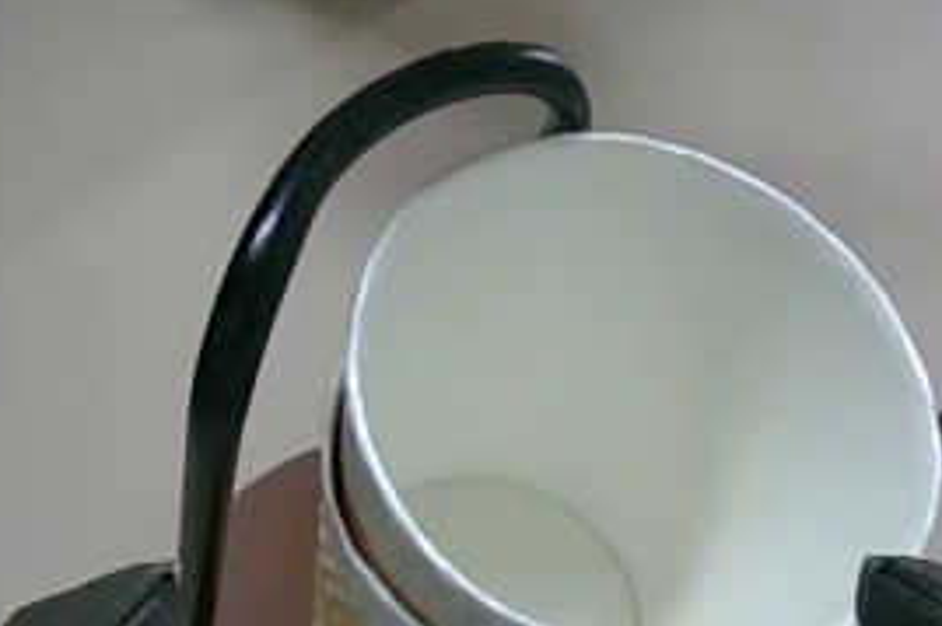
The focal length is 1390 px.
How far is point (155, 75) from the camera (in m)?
0.312
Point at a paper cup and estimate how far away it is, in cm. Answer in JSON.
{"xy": [642, 428], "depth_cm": 21.7}
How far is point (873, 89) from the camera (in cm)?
34.9
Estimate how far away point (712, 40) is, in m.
0.345
